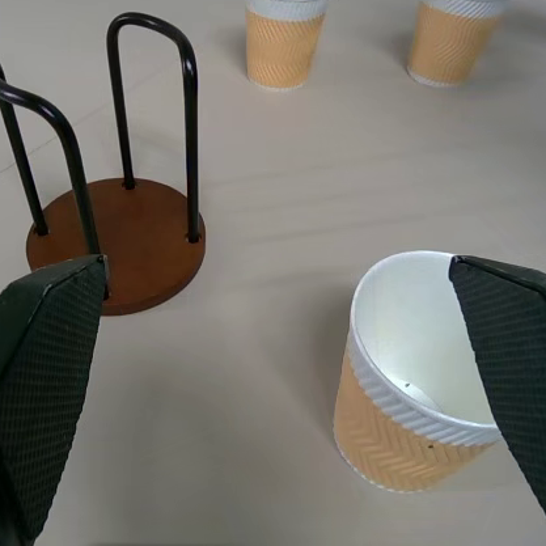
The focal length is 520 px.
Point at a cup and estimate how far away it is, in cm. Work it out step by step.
Position in the image: (280, 51)
Edge pixels: (246, 26), (321, 26)
Apparent span = 321 − 246 = 75 px
Actual span ≈ 5.9 cm
Depth = focal length × actual span / apparent span = 520 × 5.9 / 75 = 40.9 cm
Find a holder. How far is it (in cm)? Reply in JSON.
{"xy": [149, 228], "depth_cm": 31.5}
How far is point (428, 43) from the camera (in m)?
0.436
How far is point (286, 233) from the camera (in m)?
0.328
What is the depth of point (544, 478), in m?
0.074
